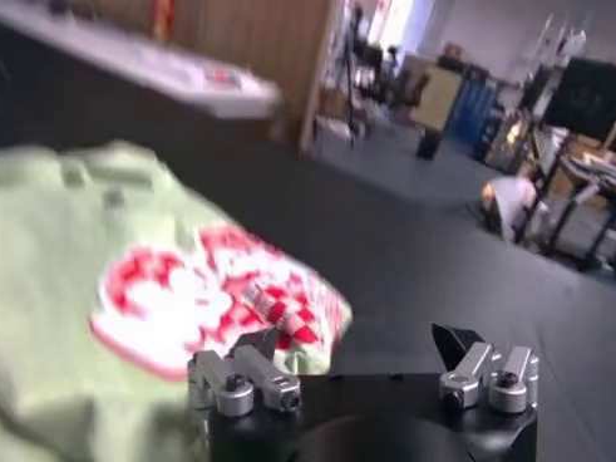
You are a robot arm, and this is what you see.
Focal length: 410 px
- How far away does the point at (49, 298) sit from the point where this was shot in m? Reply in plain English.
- From the viewpoint of this photo, the point at (49, 298) is 0.21 meters away.
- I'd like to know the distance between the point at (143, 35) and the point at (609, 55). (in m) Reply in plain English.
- As the crow flies, the point at (143, 35) to the point at (609, 55) is 6.95 meters.
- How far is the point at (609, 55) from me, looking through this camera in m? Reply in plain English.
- The camera sees the point at (609, 55) at a depth of 5.84 meters.
